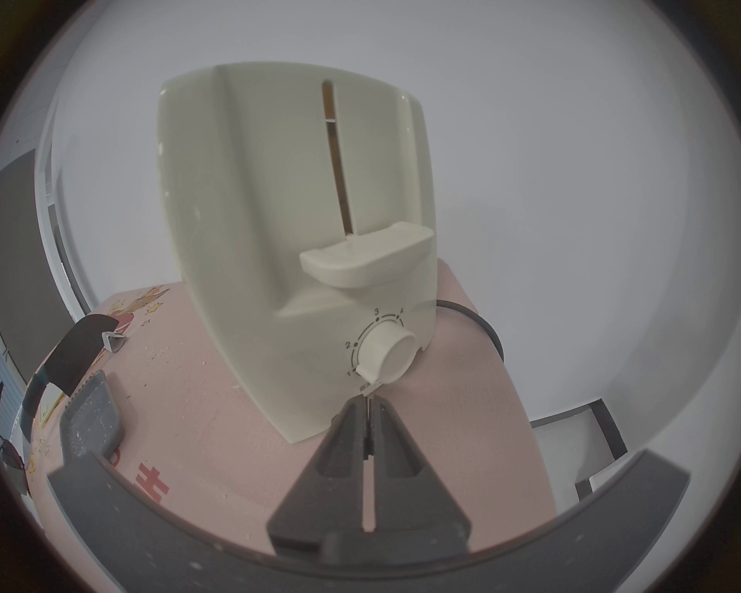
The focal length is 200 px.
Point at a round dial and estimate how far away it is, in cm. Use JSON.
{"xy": [389, 346], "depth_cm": 8.2}
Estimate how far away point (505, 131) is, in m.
0.189
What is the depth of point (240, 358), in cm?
5.6
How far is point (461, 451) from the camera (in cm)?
7.7
